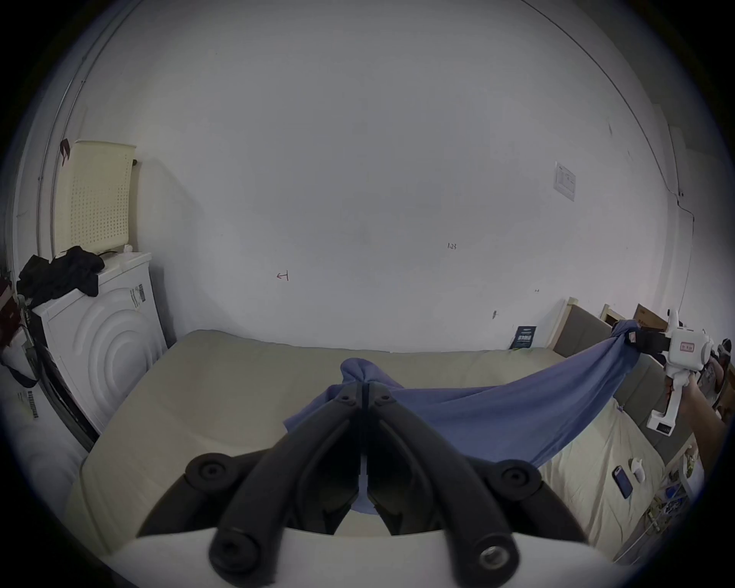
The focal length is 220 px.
The point at (307,278) has a depth from the camera of 0.801 meters.
Taking depth into account, the point at (337,275) and the point at (307,278) are 0.116 meters apart.
As for the point at (547,221) and the point at (391,165), the farther away is the point at (547,221).
